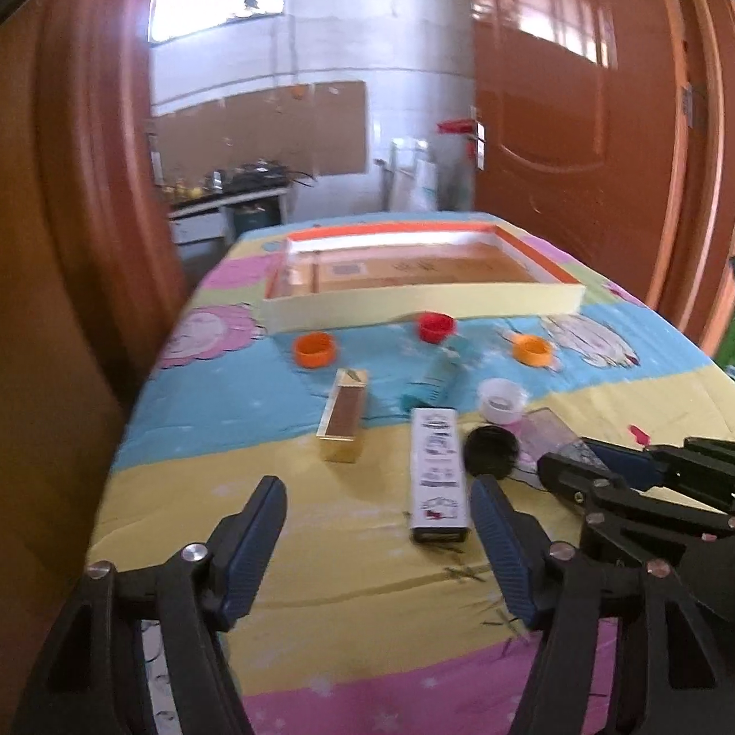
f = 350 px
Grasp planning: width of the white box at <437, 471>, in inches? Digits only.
1.0
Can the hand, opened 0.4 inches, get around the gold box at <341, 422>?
no
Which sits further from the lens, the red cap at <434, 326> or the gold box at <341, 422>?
red cap
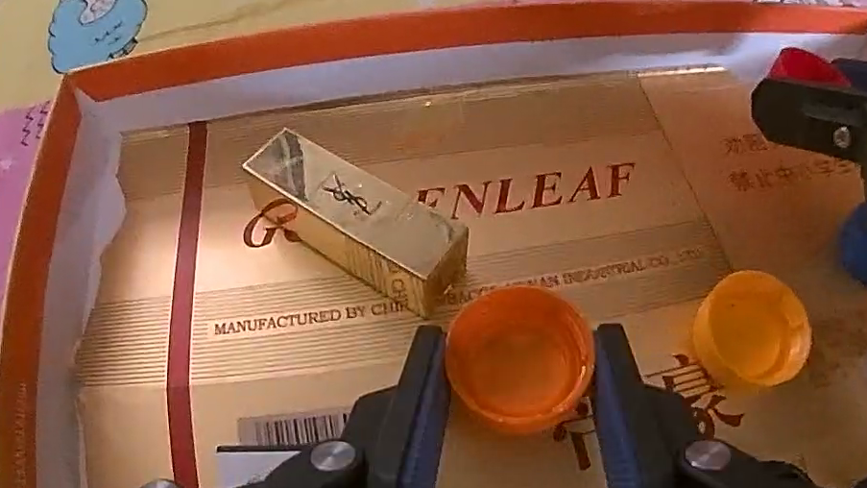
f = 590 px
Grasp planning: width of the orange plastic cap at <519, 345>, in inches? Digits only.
1.2
